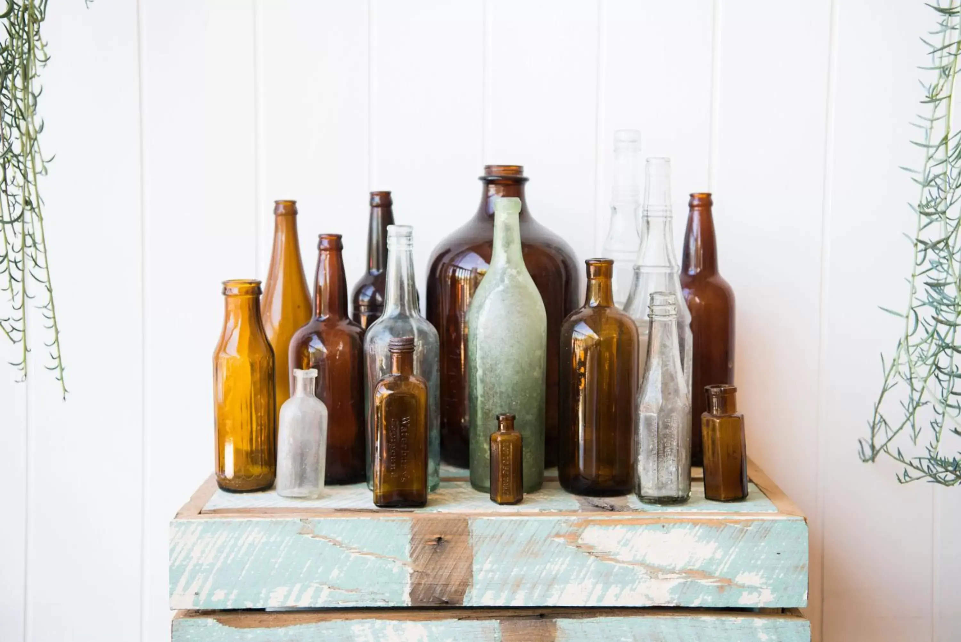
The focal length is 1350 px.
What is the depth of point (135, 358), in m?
1.634
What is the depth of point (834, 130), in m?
1.605
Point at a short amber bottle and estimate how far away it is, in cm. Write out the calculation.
Pixel: (334, 365)
Edge pixels: (321, 234), (348, 482)
Apparent size = sqrt((348 - 321)^2 + (482 - 234)^2) = 249 px
Actual size ≈ 25.9 cm
Distance = focal length * actual size / apparent size = 1350 * 25.9 / 249 = 140.4 cm
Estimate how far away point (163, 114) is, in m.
1.616
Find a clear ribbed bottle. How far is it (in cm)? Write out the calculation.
Pixel: (396, 327)
Edge pixels: (396, 225), (431, 489)
Apparent size = sqrt((431 - 396)^2 + (489 - 225)^2) = 266 px
Actual size ≈ 27.1 cm
Distance = focal length * actual size / apparent size = 1350 * 27.1 / 266 = 137.5 cm
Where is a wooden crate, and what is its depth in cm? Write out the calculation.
Pixel: (487, 552)
Edge pixels: (170, 552), (804, 552)
Apparent size = 804 - 170 = 634 px
Actual size ≈ 61.3 cm
Distance = focal length * actual size / apparent size = 1350 * 61.3 / 634 = 130.5 cm
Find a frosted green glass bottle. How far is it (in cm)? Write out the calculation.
Pixel: (507, 351)
Edge pixels: (507, 198), (525, 490)
Apparent size = sqrt((525 - 507)^2 + (490 - 198)^2) = 293 px
Actual size ≈ 29.8 cm
Distance = focal length * actual size / apparent size = 1350 * 29.8 / 293 = 137.3 cm
